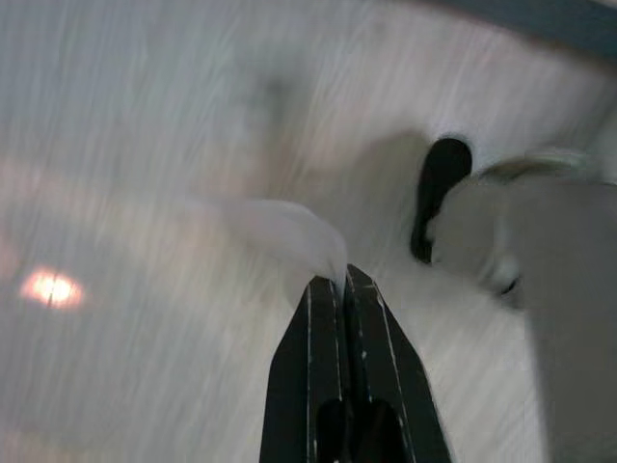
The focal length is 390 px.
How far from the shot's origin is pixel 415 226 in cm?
60.6

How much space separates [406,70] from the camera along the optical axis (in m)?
0.56

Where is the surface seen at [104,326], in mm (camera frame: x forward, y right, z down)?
(718, -379, 179)

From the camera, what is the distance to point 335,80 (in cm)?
57.0

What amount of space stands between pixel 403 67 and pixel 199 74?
306 millimetres

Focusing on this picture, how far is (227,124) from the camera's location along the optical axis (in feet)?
1.98

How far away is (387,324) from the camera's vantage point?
7.8 centimetres

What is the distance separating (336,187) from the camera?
598 mm

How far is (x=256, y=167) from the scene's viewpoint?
60.6cm

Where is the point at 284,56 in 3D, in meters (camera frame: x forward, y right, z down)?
(0.579, -0.037, -0.257)

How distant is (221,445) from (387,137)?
2.065ft

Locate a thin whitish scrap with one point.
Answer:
[288, 227]

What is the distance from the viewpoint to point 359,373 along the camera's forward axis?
0.07 meters

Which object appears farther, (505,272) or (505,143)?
(505,143)

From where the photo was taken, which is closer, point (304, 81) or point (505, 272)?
point (505, 272)

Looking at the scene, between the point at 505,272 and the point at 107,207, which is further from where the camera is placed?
the point at 107,207

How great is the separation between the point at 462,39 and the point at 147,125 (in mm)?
488

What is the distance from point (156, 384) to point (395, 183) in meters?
0.56
